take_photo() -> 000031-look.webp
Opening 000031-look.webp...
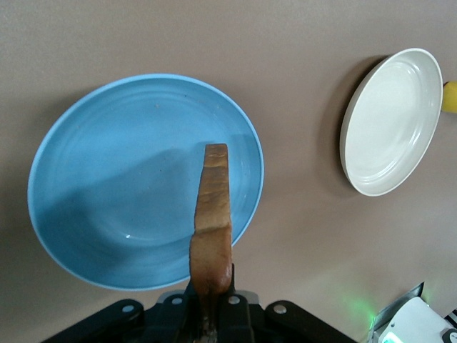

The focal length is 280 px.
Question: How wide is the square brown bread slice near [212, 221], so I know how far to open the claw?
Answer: It measures about 1.8 centimetres.

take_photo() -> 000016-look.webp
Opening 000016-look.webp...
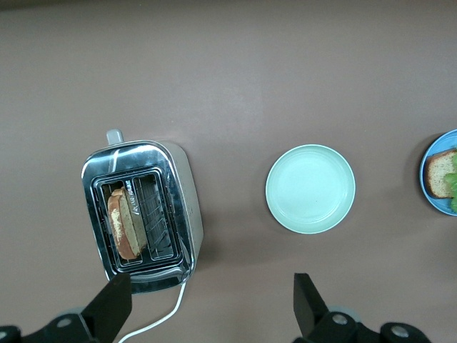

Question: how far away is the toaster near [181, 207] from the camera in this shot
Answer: Looks like 44.3 centimetres.

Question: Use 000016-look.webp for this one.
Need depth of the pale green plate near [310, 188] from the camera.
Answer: The pale green plate near [310, 188] sits about 62.0 centimetres away.

